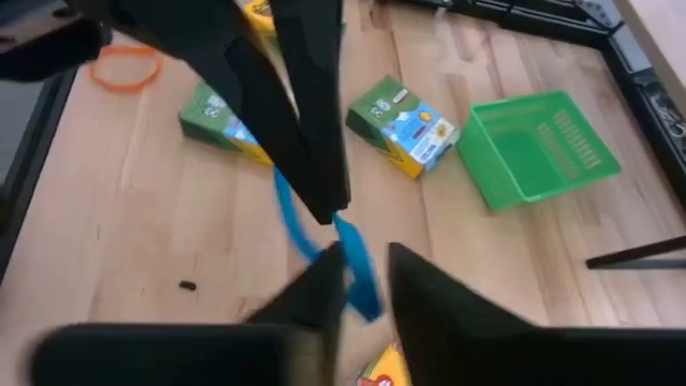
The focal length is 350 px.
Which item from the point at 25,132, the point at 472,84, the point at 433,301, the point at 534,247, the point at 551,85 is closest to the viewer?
the point at 433,301

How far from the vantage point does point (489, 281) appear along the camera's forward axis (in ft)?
1.099

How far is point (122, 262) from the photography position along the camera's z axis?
26.1 cm

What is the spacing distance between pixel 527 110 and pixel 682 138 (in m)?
0.275

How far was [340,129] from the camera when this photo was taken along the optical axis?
0.091 meters

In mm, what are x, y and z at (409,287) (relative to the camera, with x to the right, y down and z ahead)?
(15, 21, 79)

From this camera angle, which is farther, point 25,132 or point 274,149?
point 25,132

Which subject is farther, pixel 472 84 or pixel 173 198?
pixel 472 84

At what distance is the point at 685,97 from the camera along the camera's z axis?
301 mm

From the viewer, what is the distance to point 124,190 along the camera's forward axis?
0.284 metres

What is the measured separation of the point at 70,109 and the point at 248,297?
227 mm

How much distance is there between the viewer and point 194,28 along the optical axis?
0.081 metres

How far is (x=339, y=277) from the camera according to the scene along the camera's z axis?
82 millimetres

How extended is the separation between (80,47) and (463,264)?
323 mm

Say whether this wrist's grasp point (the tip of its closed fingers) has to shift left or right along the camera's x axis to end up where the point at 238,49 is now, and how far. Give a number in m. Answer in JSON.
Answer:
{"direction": "left", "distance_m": 0.035}

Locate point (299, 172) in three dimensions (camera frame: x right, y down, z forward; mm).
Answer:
(-11, -6, 94)

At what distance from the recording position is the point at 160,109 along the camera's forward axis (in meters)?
0.324

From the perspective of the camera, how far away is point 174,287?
0.860ft

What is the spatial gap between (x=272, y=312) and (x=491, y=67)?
51.8 cm

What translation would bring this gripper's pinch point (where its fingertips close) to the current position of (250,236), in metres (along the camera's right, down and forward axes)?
(-0.087, 0.017, 0.185)

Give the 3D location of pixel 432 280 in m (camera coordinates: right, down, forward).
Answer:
(0.020, 0.019, 0.077)

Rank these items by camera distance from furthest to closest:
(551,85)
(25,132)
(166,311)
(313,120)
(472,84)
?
1. (551,85)
2. (472,84)
3. (25,132)
4. (166,311)
5. (313,120)

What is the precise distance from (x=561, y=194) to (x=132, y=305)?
452 millimetres

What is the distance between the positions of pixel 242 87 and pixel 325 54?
22 millimetres

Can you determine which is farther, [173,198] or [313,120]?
[173,198]

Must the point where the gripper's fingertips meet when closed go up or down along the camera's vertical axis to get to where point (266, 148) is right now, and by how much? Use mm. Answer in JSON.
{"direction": "up", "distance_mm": 31}

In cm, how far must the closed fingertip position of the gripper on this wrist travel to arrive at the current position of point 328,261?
2.6
